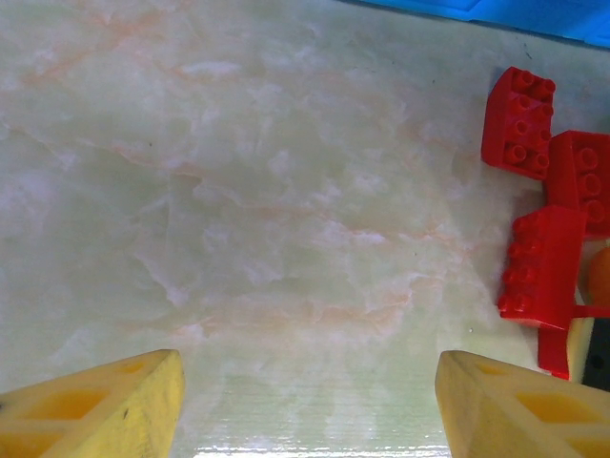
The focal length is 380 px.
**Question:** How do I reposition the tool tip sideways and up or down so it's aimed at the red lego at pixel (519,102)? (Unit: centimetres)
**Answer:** In the plane perpendicular to the gripper's axis, the tool must move to align with the red lego at pixel (519,102) by 12.2 centimetres to the right and 3.1 centimetres up.

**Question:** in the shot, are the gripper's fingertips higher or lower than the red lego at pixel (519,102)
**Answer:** The gripper's fingertips are lower in the shot.

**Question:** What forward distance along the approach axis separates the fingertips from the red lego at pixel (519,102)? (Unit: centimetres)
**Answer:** Counting only the direction the gripper points, the red lego at pixel (519,102) is ahead of the jaw tips by 16.0 centimetres.

